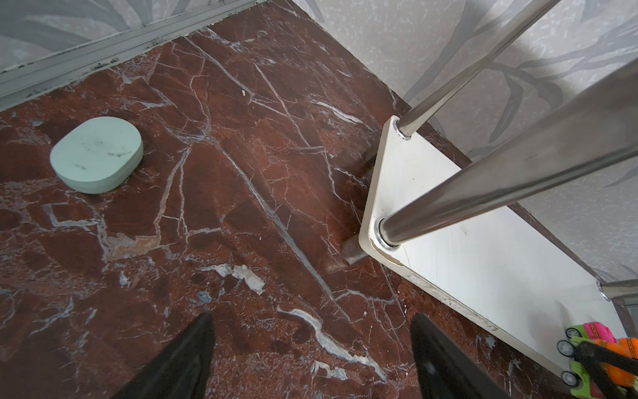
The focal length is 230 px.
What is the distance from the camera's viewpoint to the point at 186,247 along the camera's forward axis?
0.631ft

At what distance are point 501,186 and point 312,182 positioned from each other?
7.48 inches

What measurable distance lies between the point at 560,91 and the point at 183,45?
643 millimetres

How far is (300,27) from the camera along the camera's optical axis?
0.432 m

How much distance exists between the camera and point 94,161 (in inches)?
6.42

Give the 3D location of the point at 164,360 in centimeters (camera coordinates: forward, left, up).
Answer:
(6.9, 4.6, -4.5)

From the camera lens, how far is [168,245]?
18.7 cm

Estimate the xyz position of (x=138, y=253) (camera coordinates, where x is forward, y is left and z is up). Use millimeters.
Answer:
(175, 138, -39)

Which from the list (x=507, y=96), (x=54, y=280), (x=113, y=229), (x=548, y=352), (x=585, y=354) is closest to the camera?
(x=54, y=280)

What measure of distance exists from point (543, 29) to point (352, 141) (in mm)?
379

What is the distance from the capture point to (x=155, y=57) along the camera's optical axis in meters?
0.253

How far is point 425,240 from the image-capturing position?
24.1cm

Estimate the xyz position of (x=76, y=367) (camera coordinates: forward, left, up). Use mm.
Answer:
(138, 147, -95)

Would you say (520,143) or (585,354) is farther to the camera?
(585,354)

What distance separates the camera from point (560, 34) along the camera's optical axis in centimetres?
39.3

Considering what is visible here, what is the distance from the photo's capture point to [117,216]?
17.8 centimetres

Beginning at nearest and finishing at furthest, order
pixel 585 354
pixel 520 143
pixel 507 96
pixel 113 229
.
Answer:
1. pixel 520 143
2. pixel 113 229
3. pixel 585 354
4. pixel 507 96

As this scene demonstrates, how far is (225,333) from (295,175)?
16.5cm

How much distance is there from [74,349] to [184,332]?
0.417 feet

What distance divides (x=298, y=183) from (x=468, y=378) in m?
0.231

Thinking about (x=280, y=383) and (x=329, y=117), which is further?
(x=329, y=117)

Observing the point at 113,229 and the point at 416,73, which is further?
the point at 416,73

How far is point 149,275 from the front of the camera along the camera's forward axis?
173 mm
